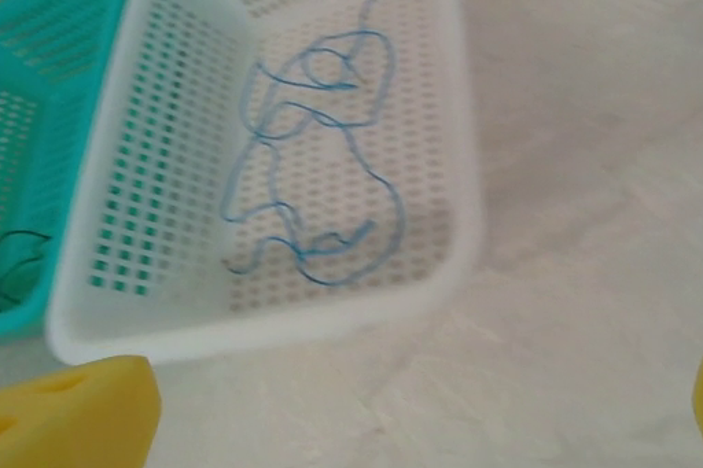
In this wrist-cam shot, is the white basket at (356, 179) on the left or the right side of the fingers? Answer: Left
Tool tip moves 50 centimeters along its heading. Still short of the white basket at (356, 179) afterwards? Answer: No
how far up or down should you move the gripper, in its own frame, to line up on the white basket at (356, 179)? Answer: Down by 10.0 centimeters
